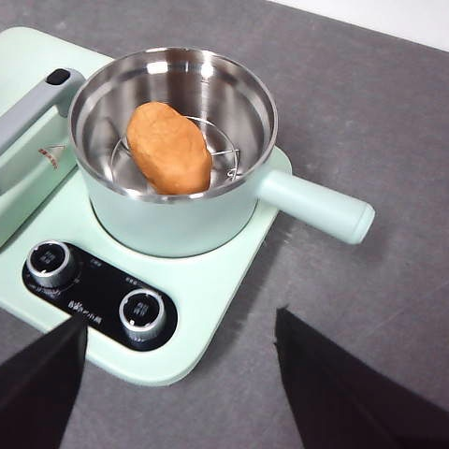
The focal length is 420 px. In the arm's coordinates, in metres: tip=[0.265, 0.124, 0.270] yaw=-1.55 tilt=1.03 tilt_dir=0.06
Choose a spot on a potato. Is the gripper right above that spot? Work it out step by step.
Potato: pixel (167, 147)
Spot straight below the gripper: below the picture
Gap right in the picture ≈ -0.015 m
Gap up in the picture ≈ 0.179 m
Picture right, in the arm's axes = (cos(yaw), sin(yaw)) = (cos(-1.55), sin(-1.55)) = (0.021, -1.000)
Picture up, in the arm's axes = (-sin(yaw), cos(yaw)) = (1.000, 0.021)
Move = gap right · picture right + gap up · picture up = -0.015 · (0.021, -1.000) + 0.179 · (1.000, 0.021) = (0.179, 0.019) m
Goal = tip + move = (0.265, 0.124) + (0.179, 0.019) = (0.444, 0.143) m
Length of the move = √(0.179² + 0.019²) = 0.180 m
Lined up (within 0.02 m)? 0.180 ≥ 0.02, so no
